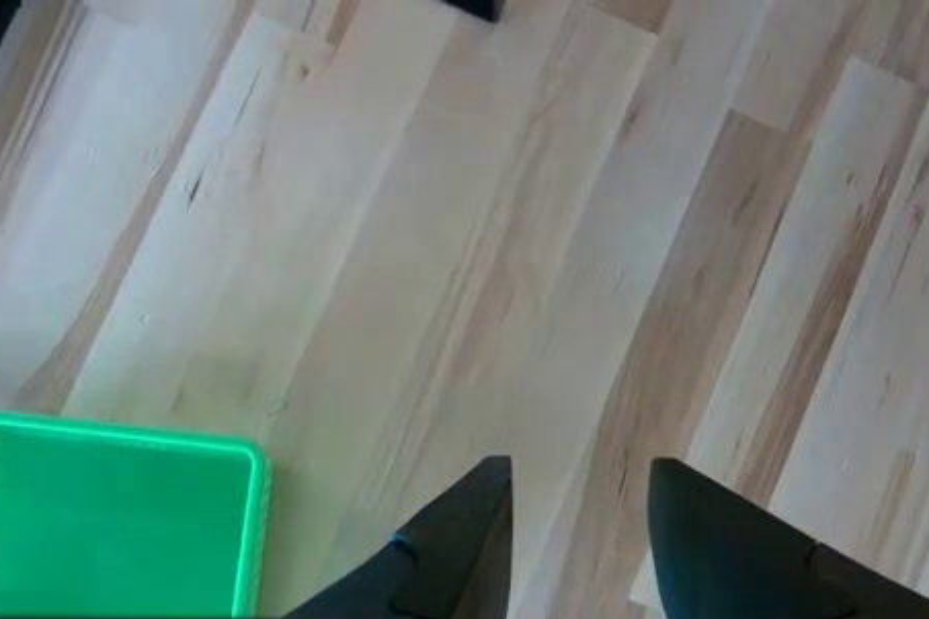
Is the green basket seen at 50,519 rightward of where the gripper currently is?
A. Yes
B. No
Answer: B.
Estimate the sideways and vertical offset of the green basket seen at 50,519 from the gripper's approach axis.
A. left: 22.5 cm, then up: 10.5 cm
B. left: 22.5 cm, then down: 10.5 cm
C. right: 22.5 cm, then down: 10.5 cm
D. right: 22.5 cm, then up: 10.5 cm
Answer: B.
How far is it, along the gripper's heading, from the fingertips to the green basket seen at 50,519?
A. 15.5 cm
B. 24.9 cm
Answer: A.
